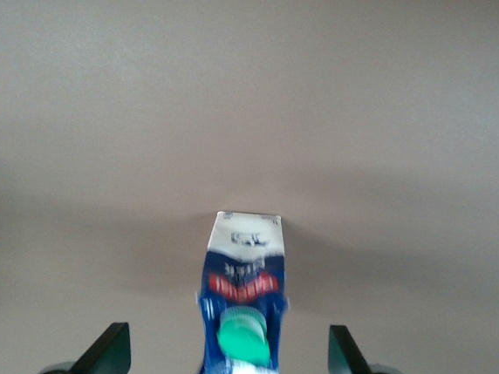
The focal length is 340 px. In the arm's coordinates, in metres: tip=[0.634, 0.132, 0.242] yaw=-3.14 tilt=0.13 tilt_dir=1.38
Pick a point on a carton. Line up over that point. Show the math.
Carton: at (240, 297)
Going straight down, the gripper lands at: (248, 219)
Offset right in the picture ≈ -0.001 m
Offset up in the picture ≈ -0.017 m
Picture right, in the arm's axes = (cos(yaw), sin(yaw)) = (cos(-3.14), sin(-3.14)) = (-1.000, -0.002)
Picture up, in the arm's axes = (-sin(yaw), cos(yaw)) = (0.002, -1.000)
Move = offset right · picture right + offset up · picture up = -0.001 · (-1.000, -0.002) + (-0.017) · (0.002, -1.000) = (0.001, 0.017) m
Goal = tip + move = (0.634, 0.132) + (0.001, 0.017) = (0.635, 0.149) m
Length of the move = √(0.001² + 0.017²) = 0.017 m
Already lined up (within 0.02 m)? 0.017 < 0.02, so yes
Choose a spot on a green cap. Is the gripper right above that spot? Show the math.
Green cap: at (242, 338)
Going straight down, the gripper lands at: (248, 219)
Offset right in the picture ≈ 0.002 m
Offset up in the picture ≈ -0.033 m
Picture right, in the arm's axes = (cos(yaw), sin(yaw)) = (cos(-3.14), sin(-3.14)) = (-1.000, -0.002)
Picture up, in the arm's axes = (-sin(yaw), cos(yaw)) = (0.002, -1.000)
Move = offset right · picture right + offset up · picture up = 0.002 · (-1.000, -0.002) + (-0.033) · (0.002, -1.000) = (-0.002, 0.033) m
Goal = tip + move = (0.634, 0.132) + (-0.002, 0.033) = (0.632, 0.165) m
Length of the move = √((-0.002)² + 0.033²) = 0.033 m
Lined up (within 0.02 m)? 0.033 ≥ 0.02, so no
